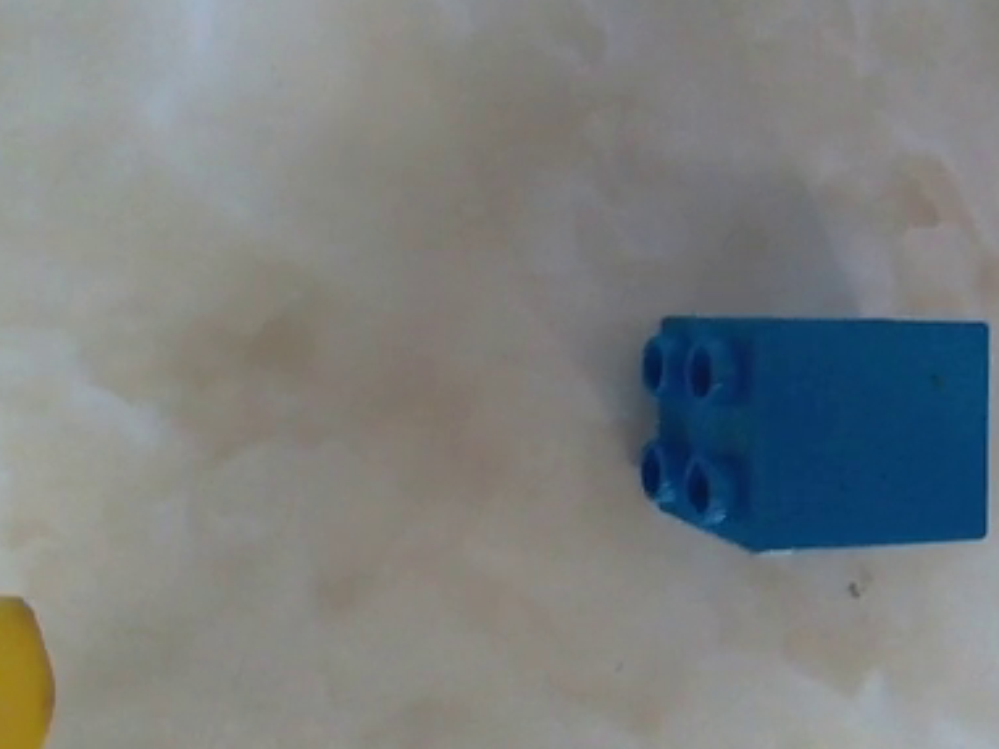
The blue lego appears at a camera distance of 14.0 centimeters.
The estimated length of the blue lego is 4.9 centimeters.
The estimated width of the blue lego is 3.1 centimeters.
